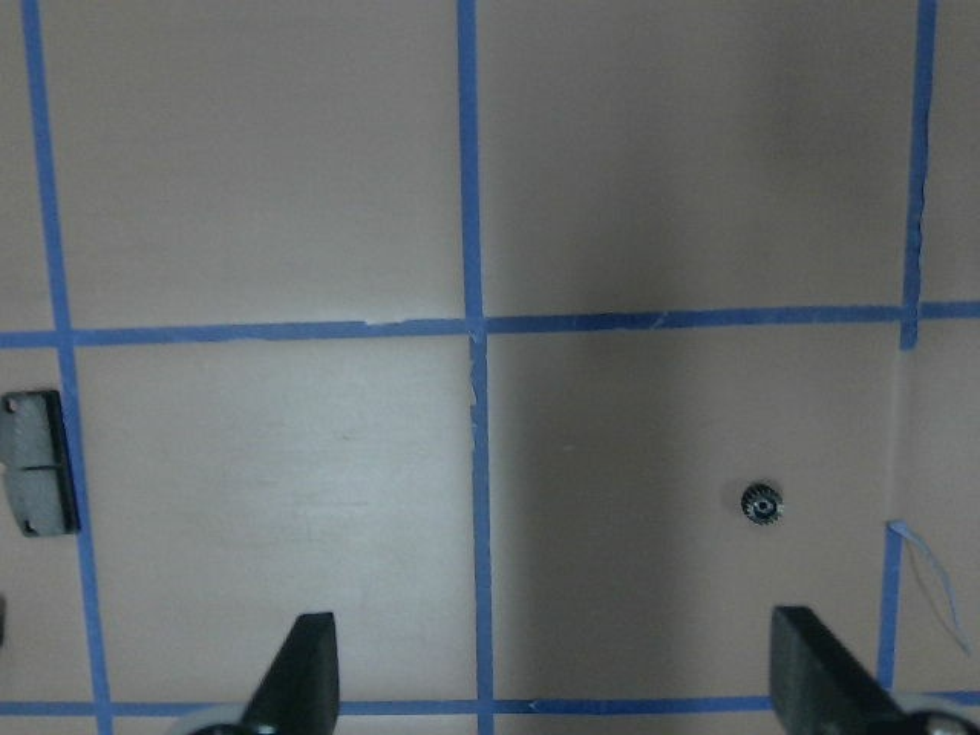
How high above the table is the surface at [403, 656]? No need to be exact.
~0 mm
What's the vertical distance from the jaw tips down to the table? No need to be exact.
~255 mm
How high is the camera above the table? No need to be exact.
~405 mm
